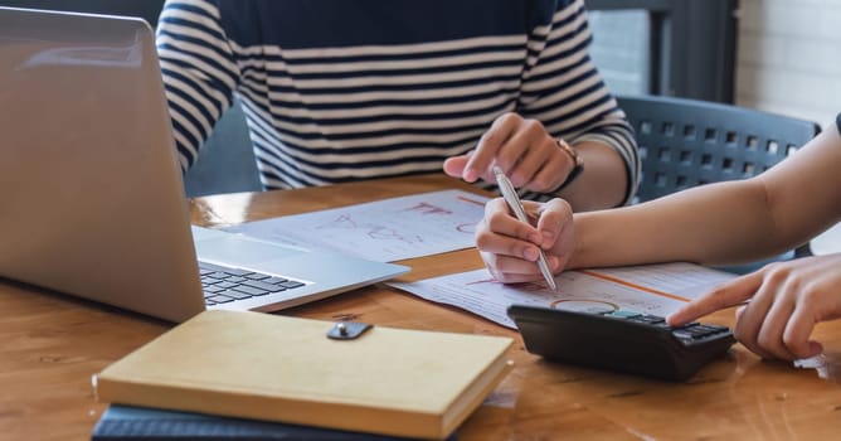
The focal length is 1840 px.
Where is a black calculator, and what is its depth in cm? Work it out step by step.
Location: (621, 340)
Edge pixels: (515, 323), (724, 353)
Apparent size = √((724 − 515)² + (353 − 323)²) = 211 px
Physical size ≈ 14.4 cm
Distance from the camera = focal length × physical size ÷ apparent size = 1840 × 14.4 ÷ 211 = 125.6 cm
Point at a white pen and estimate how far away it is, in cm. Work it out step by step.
Location: (524, 218)
Edge pixels: (496, 166), (555, 289)
Apparent size = √((555 − 496)² + (289 − 166)²) = 136 px
Physical size ≈ 11.1 cm
Distance from the camera = focal length × physical size ÷ apparent size = 1840 × 11.1 ÷ 136 = 150.2 cm
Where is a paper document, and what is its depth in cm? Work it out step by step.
Location: (574, 289)
Edge pixels: (388, 284), (735, 276)
Apparent size = √((735 − 388)² + (284 − 276)²) = 347 px
Physical size ≈ 27.5 cm
Distance from the camera = focal length × physical size ÷ apparent size = 1840 × 27.5 ÷ 347 = 145.8 cm
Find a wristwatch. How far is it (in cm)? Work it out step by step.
Location: (574, 161)
Edge pixels: (565, 141), (570, 183)
Apparent size = √((570 − 565)² + (183 − 141)²) = 42 px
Physical size ≈ 4.1 cm
Distance from the camera = focal length × physical size ÷ apparent size = 1840 × 4.1 ÷ 42 = 179.6 cm
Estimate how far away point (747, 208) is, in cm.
162.5
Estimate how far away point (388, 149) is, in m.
1.96
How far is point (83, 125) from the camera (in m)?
1.32
